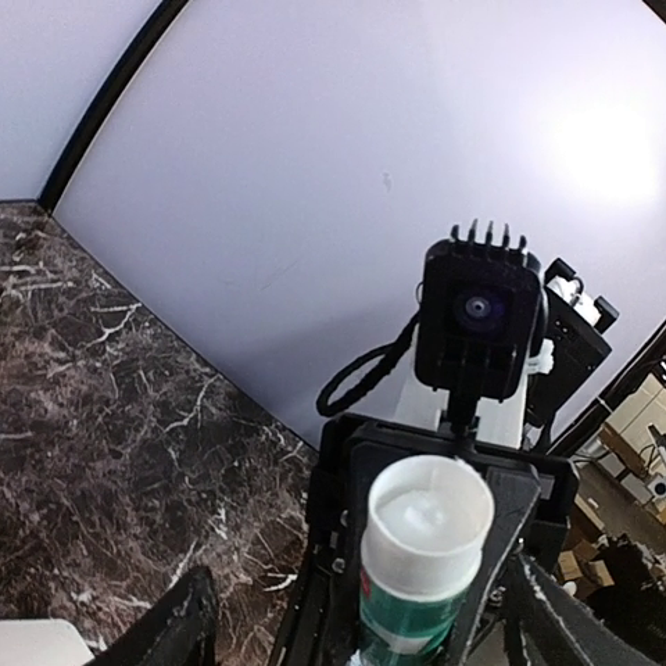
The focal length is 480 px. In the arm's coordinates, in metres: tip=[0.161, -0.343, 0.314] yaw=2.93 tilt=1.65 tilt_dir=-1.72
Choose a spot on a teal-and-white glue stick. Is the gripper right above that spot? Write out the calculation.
Teal-and-white glue stick: at (429, 505)
Spot straight below the gripper: (363, 587)
Error right in the image ≈ -0.009 m (measured parallel to the ground, though from here the point appears right of the landing spot)
Error up in the image ≈ -0.006 m (measured parallel to the ground, though from here the point appears above the landing spot)
Image right, in the arm's axes = (cos(yaw), sin(yaw)) = (cos(2.93), sin(2.93)) = (-0.978, 0.210)
Image up, in the arm's axes = (-sin(yaw), cos(yaw)) = (-0.210, -0.978)
Move = error right × image right + error up × image up = -0.009 × (-0.978, 0.210) + (-0.006) × (-0.210, -0.978) = (0.010, 0.004) m
Target = tip + move = (0.161, -0.343) + (0.010, 0.004) = (0.171, -0.339) m
Length of the move = √(0.010² + 0.004²) = 0.011 m
Lined up (within 0.02 m)? 0.011 < 0.02, so yes
